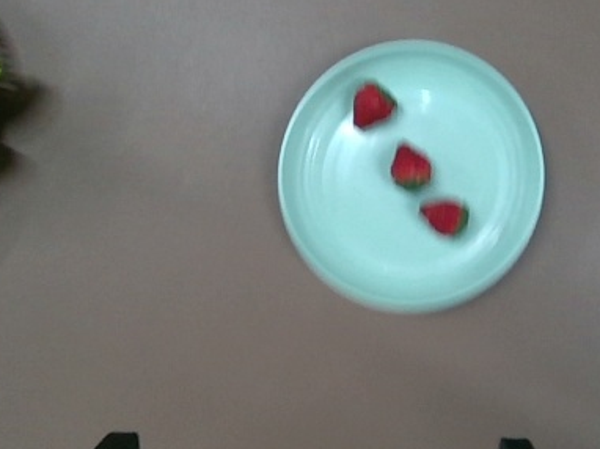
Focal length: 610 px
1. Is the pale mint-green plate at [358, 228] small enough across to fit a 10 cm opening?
No
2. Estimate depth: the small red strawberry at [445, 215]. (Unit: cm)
45.1 cm
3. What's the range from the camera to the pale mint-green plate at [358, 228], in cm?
48.2 cm
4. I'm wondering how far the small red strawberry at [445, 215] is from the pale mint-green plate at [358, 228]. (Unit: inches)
2.8 in
